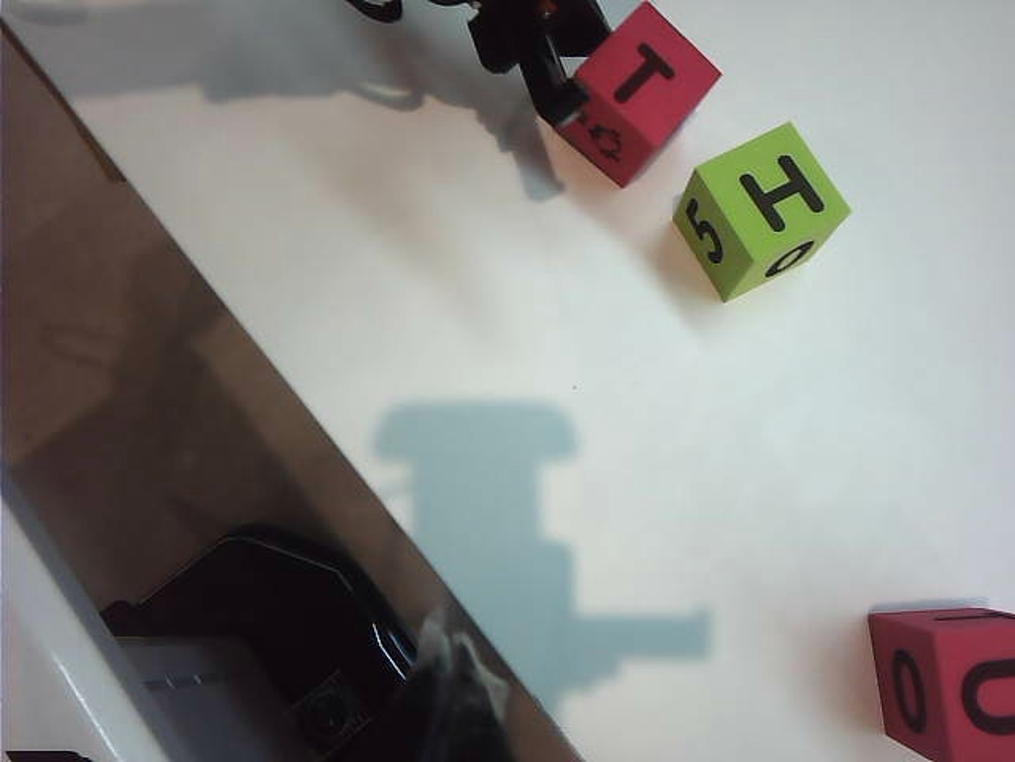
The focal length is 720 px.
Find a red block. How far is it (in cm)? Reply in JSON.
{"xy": [646, 78], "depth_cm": 33.2}
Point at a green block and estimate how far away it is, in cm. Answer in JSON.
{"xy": [758, 207], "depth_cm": 31.6}
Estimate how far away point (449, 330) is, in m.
0.355
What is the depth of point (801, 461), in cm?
33.9
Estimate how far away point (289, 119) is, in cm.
38.4
